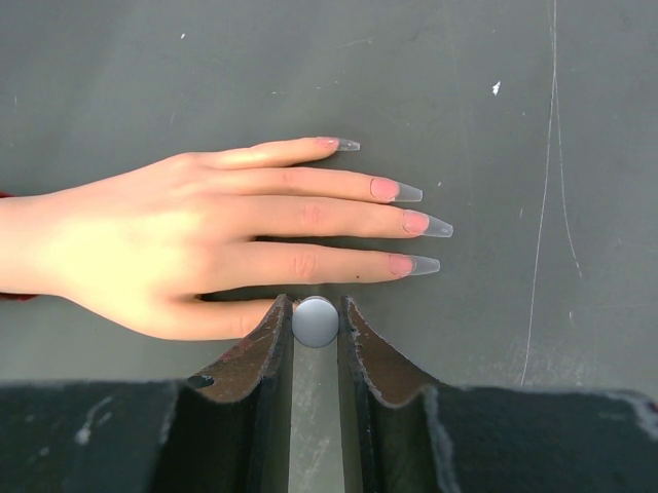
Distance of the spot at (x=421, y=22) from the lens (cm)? 19.6 centimetres
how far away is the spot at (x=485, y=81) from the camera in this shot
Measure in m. 0.185 metres
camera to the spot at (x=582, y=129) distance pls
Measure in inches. 6.8 inches
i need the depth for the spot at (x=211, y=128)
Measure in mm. 210 millimetres
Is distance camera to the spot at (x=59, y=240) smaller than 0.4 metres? yes
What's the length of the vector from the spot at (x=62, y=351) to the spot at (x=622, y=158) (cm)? 28.3 centimetres
